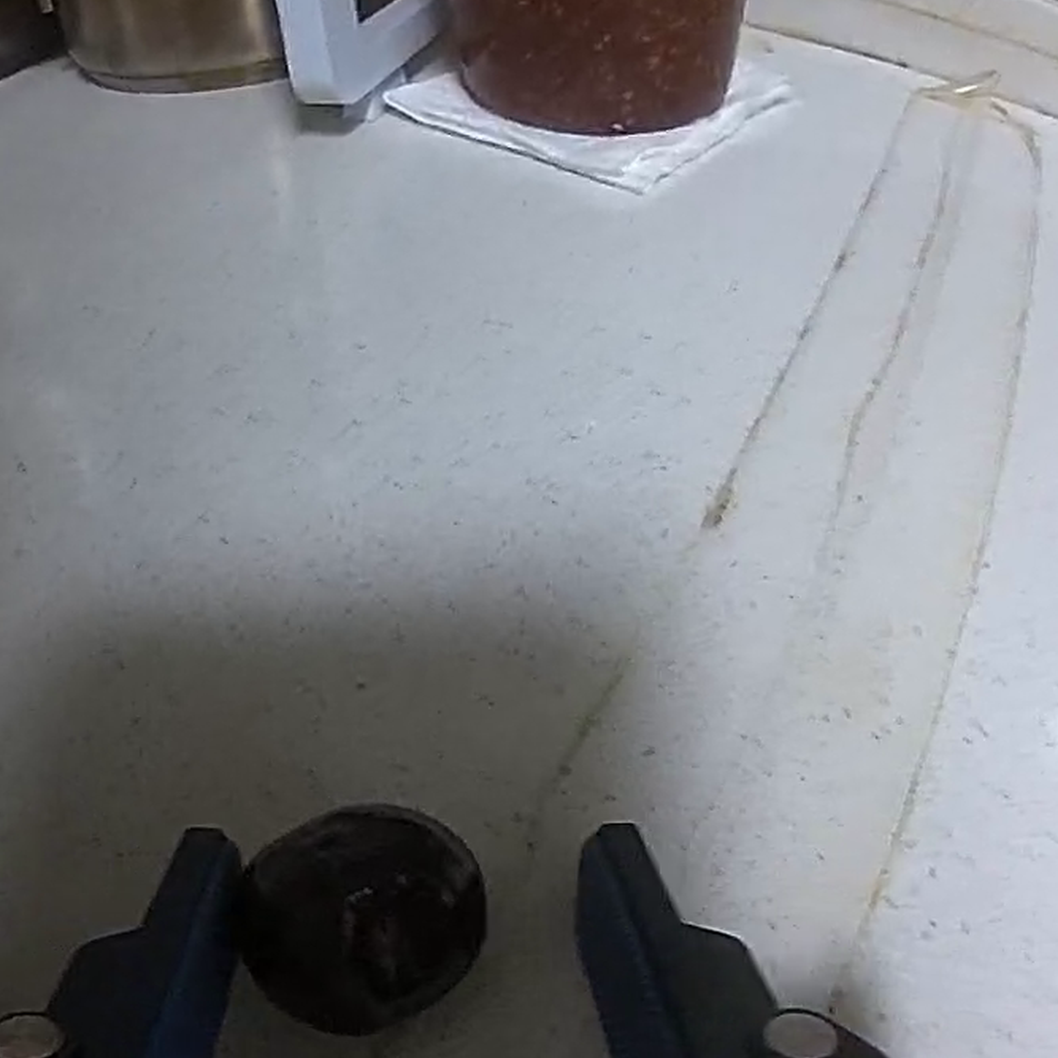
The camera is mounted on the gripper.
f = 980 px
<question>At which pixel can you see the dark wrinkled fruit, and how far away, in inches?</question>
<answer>367,917, 4 in</answer>
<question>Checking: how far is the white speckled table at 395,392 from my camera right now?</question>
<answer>8 in.</answer>
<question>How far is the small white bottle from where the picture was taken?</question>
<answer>Not in view.</answer>
